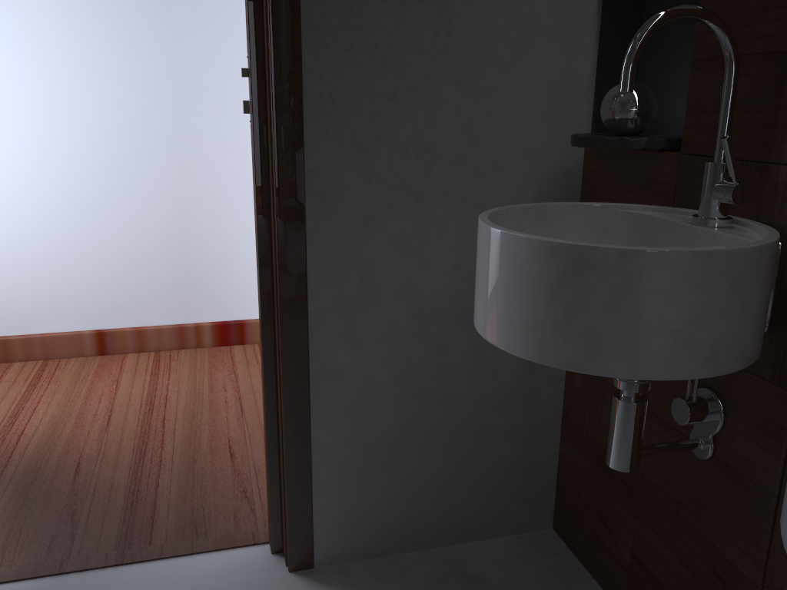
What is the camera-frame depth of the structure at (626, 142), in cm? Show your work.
Opposite edges: (570, 140), (680, 144)
Real size parallel to the image plane: about 21.3 cm
Size in pixels = sqrt((680 - 570)^2 + (144 - 140)^2) = 110 px
Focal length: about 680 px
Distance from the camera = focal length * real size / size in pixels = 680 * 21.3 / 110 = 131.7 cm
